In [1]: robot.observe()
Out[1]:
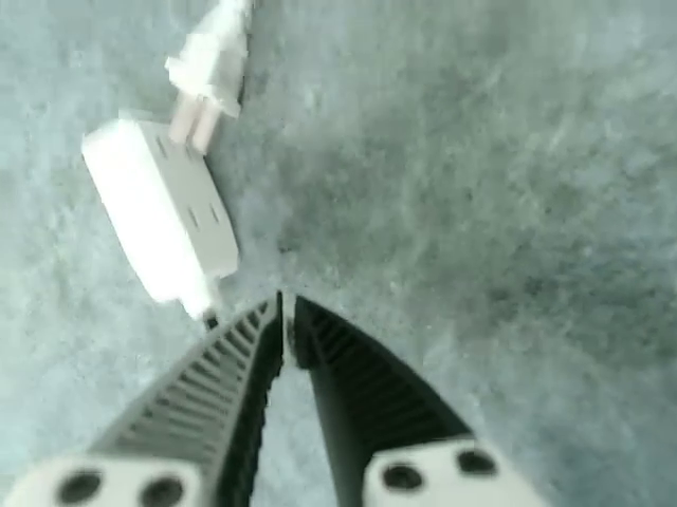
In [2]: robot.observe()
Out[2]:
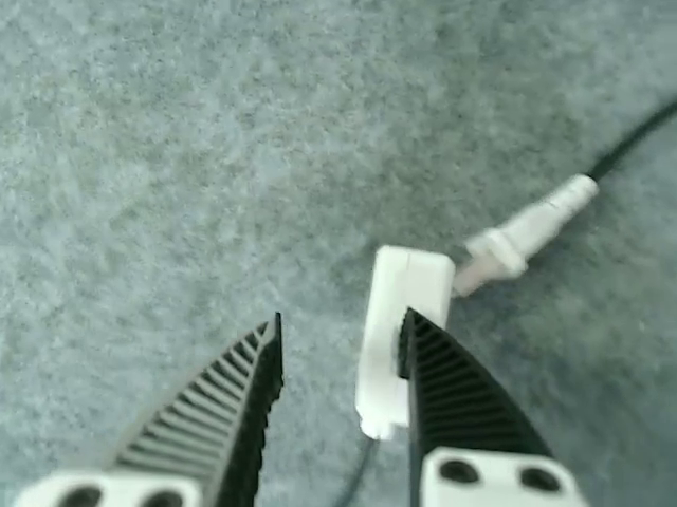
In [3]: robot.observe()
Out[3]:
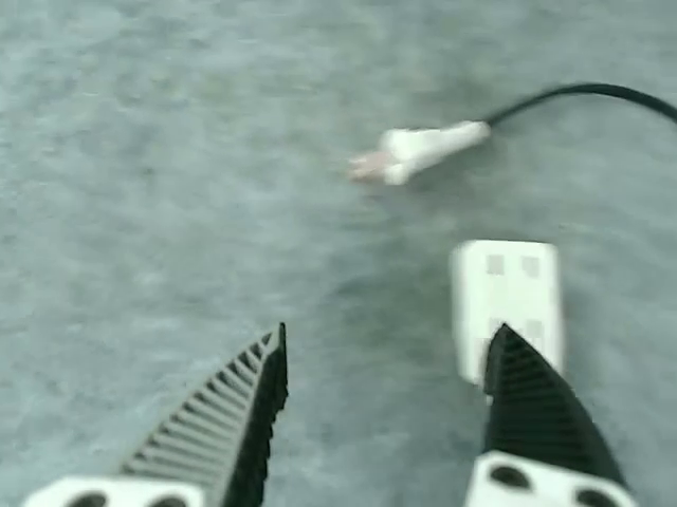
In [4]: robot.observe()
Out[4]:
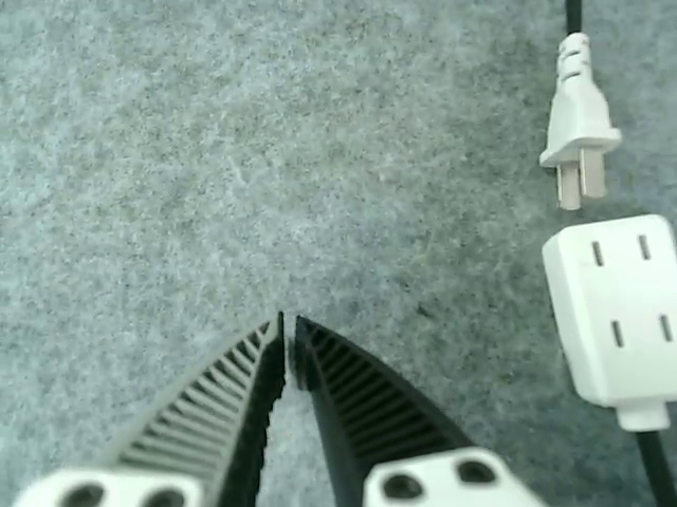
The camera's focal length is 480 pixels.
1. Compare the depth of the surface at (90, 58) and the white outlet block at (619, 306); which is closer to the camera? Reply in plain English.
That's the white outlet block at (619, 306).
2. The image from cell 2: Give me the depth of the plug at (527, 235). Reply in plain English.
Roughly 135 millimetres from the viewpoint.
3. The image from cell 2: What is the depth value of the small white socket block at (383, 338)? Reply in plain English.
Roughly 132 millimetres from the viewpoint.
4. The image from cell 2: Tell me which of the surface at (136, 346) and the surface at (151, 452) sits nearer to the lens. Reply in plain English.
I'd say the surface at (151, 452).
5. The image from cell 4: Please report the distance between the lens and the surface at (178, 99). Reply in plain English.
180 millimetres.
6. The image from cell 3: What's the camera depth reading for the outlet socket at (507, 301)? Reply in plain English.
The depth is 162 millimetres.
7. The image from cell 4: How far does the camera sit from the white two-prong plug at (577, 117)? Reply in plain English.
Maybe 137 millimetres.
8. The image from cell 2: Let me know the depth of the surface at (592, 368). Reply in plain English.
Its depth is about 148 millimetres.
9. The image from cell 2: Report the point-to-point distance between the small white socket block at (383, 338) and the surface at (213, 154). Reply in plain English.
It comes to 86 millimetres.
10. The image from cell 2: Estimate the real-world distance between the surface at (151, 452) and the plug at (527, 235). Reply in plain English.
Somewhere around 108 millimetres.
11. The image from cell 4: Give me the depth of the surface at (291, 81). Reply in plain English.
About 175 millimetres from the camera.
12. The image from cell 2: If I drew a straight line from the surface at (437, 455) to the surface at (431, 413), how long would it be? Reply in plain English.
I'd say 13 millimetres.
